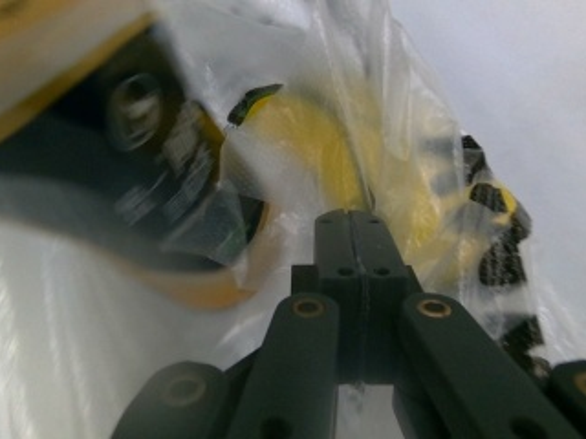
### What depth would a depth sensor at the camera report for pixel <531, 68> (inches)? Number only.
6.4

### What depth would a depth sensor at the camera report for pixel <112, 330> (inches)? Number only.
7.0

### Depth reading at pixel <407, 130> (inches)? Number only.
6.3

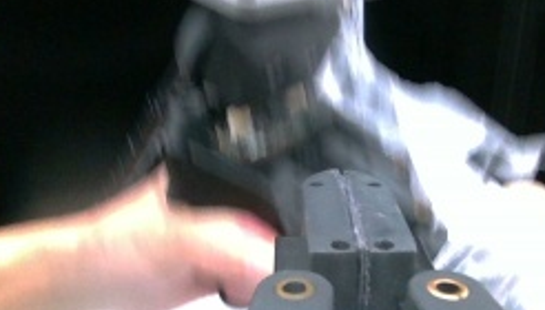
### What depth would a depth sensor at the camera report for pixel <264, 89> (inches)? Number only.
6.7

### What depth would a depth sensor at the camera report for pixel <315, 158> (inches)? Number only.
6.7

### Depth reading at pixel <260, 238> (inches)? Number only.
6.4

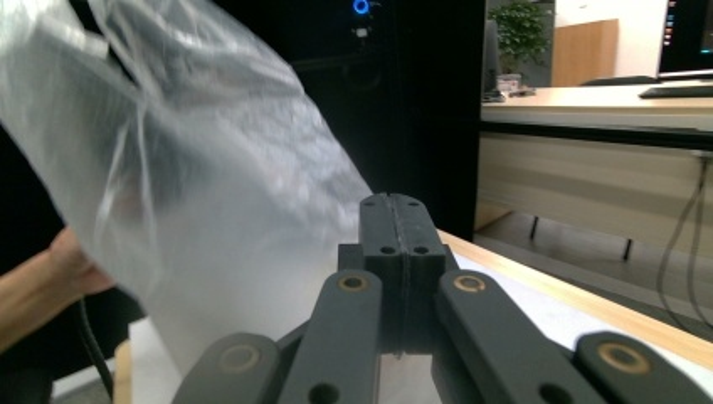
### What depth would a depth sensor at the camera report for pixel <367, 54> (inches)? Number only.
56.4

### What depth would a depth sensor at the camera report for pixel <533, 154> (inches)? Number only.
63.1

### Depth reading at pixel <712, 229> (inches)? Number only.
46.1

